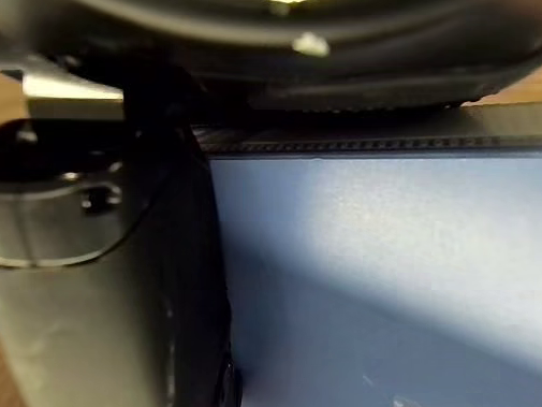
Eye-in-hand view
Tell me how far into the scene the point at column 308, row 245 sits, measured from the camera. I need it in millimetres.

The depth is 72 mm.

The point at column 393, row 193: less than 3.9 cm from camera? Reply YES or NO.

NO

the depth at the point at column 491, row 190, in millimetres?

The depth is 57 mm.

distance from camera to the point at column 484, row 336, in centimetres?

Somewhere near 7.0 cm.

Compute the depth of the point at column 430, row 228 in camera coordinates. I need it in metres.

It's roughly 0.062 m from the lens.

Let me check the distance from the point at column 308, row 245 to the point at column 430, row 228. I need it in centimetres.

Roughly 2.4 cm.

